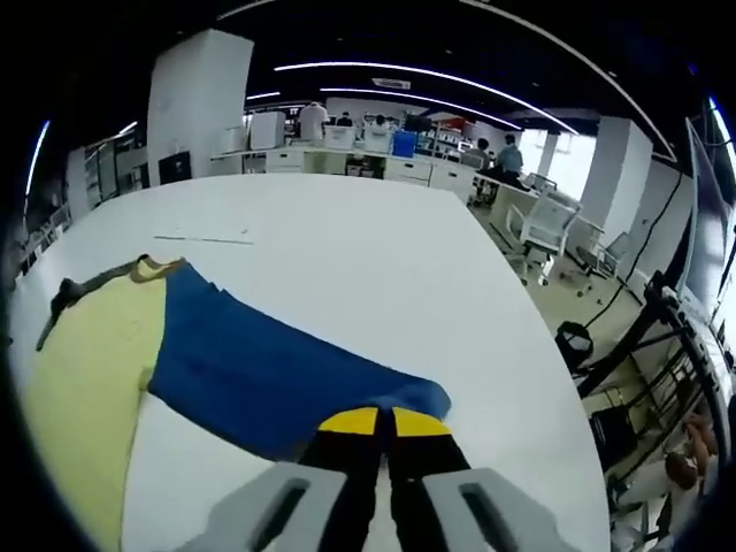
How much farther into the scene does the surface at (255, 205) lie than the surface at (277, 271) in cm? Answer in JSON.
=> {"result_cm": 19.2}
Depth check: is the surface at (468, 173) in front of the surface at (481, 377) from the camera's point of view? Answer in JSON.
=> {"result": false}
Distance from camera to the surface at (252, 206): does it exceed 66 centimeters? Answer in JSON.
=> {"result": false}
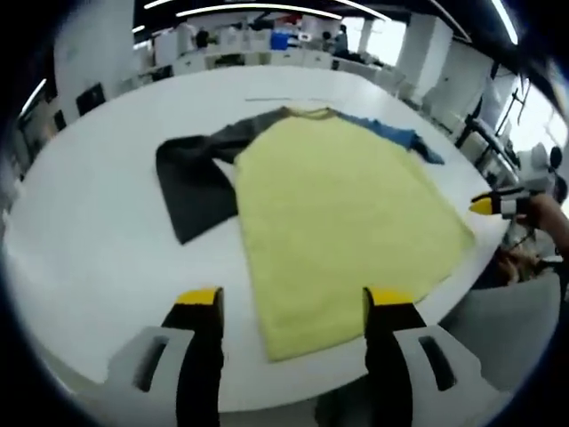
How much farther into the scene does the surface at (245, 139) lie than the surface at (342, 325) in cm? Answer in JSON.
=> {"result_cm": 14.3}
Depth check: is the surface at (272, 297) in front of the surface at (284, 209) from the camera's point of view? Answer in JSON.
=> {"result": true}
Distance from camera to the surface at (420, 129): does it exceed 100 centimeters? Answer in JSON.
=> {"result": false}
